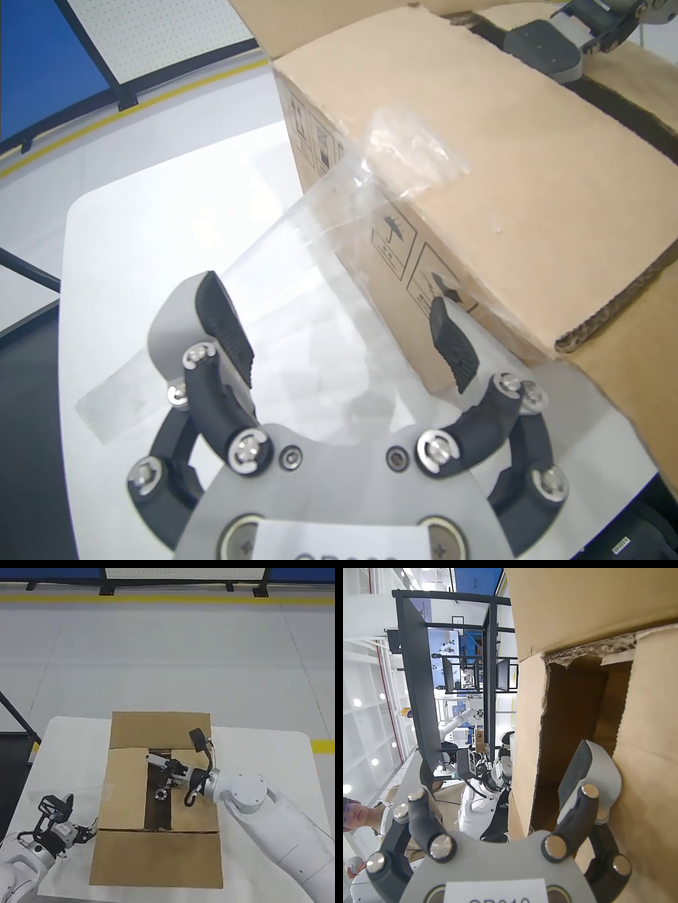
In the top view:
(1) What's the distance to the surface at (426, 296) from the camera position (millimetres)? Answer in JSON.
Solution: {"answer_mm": 142}
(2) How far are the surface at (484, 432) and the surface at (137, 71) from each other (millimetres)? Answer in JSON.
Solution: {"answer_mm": 2440}
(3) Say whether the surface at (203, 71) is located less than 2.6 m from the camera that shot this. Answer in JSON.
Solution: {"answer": true}
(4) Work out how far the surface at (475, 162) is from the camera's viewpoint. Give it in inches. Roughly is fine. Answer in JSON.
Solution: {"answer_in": 4}
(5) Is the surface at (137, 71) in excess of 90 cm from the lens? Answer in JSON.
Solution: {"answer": true}
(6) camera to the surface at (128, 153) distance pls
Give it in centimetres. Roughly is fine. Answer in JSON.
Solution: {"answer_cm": 132}
